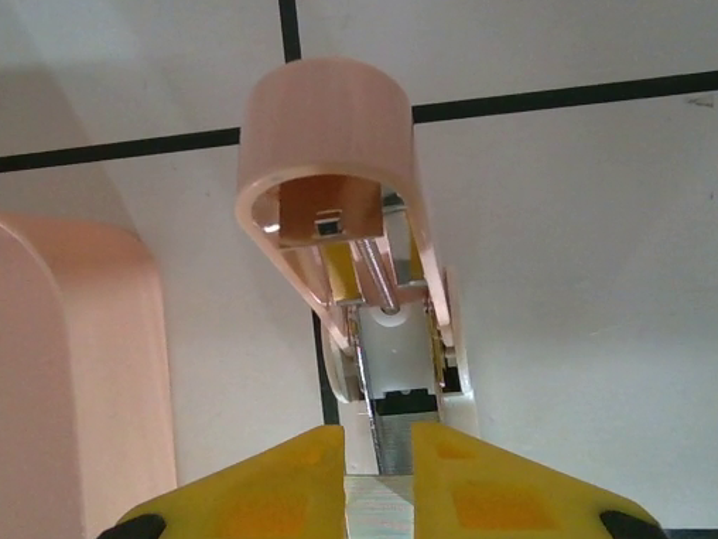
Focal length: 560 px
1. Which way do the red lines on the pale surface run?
The lines are black, not red.
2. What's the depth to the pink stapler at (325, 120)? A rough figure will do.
It's about 6 centimeters away.
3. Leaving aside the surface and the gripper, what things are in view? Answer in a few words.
A pink stapler and a pink rounded-corner object
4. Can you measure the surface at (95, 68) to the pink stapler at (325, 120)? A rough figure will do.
About 10 centimeters apart.
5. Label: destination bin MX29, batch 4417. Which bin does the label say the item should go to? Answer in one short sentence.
The item should go to bin MX29.
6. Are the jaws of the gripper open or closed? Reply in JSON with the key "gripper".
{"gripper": "open"}
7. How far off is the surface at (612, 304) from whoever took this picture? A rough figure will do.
The camera is 12 centimeters from the surface at (612, 304).
